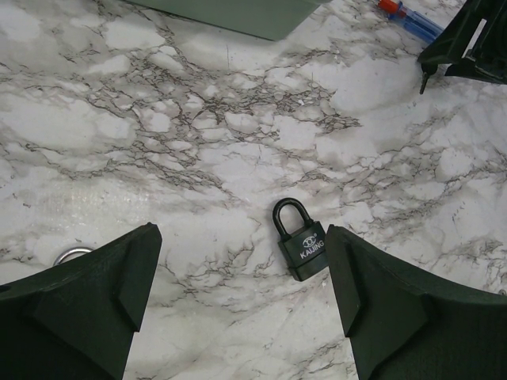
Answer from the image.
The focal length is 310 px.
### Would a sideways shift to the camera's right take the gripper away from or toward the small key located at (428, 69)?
Toward

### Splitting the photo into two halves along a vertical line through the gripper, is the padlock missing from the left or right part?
Left

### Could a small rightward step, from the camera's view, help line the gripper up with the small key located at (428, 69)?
Yes

